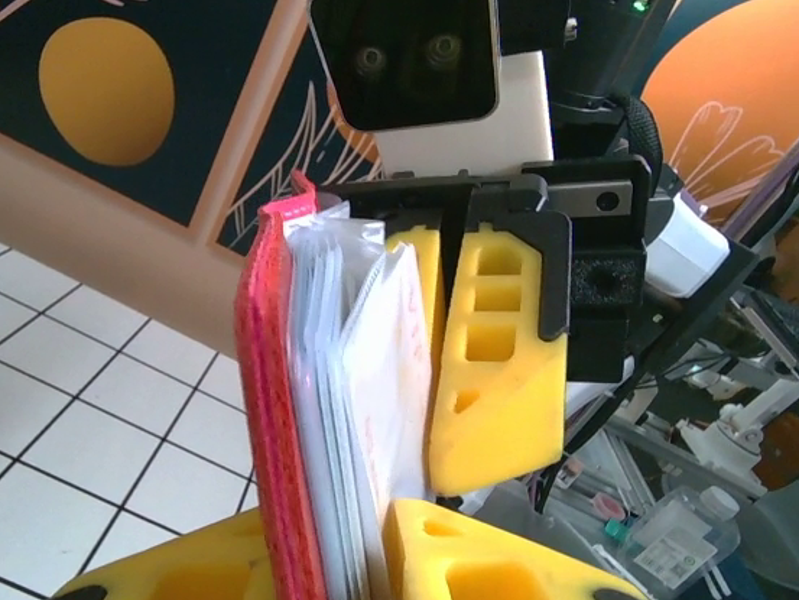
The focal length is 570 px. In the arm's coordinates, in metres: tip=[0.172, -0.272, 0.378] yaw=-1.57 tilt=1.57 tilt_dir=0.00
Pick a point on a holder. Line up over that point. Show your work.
Holder: at (276, 447)
Where the gripper would land: (346, 526)
Offset right in the image: about -0.021 m
Offset up in the image: about -0.019 m, ignoring height (the point only appears above the landing spot because of the viewpoint)
Image right, in the arm's axes = (cos(yaw), sin(yaw)) = (cos(-1.57), sin(-1.57)) = (0.001, -1.000)
Image up, in the arm's axes = (-sin(yaw), cos(yaw)) = (1.000, 0.001)
Move = offset right * image right + offset up * image up = -0.021 * (0.001, -1.000) + (-0.019) * (1.000, 0.001) = (-0.019, 0.021) m
Target = tip + move = (0.172, -0.272) + (-0.019, 0.021) = (0.153, -0.251) m
Length of the move = sqrt((-0.019)^2 + 0.021^2) = 0.028 m
Lined up to begin with (within 0.02 m)? 0.028 >= 0.02, so no
